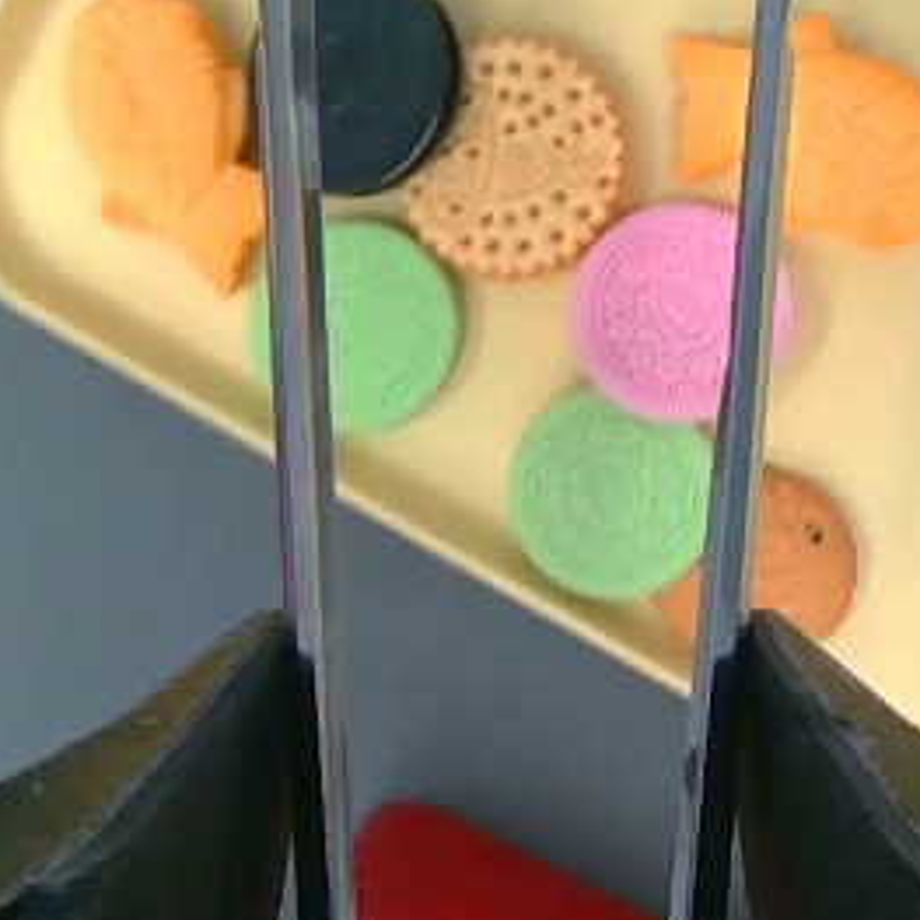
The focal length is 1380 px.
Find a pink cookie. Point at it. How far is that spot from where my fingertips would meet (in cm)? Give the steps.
Where the fingertips would meet: at (514, 638), depth ≈ 14.9 cm
Pink cookie: at (655, 292), depth ≈ 27.3 cm
Forward = object depth - fingertip depth = 27.3 - 14.9 = 12.4 cm
Right of the fingertips ≈ 2.5 cm
Down from the fingertips ≈ -5.2 cm
Distance = sqrt(forward^2 + right^2 + down^2) = sqrt(12.4^2 + 2.5^2 + (-5.2)^2) = 13.7 cm
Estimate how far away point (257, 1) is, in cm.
28.5
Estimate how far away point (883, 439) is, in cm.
28.3
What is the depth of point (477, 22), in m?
0.281
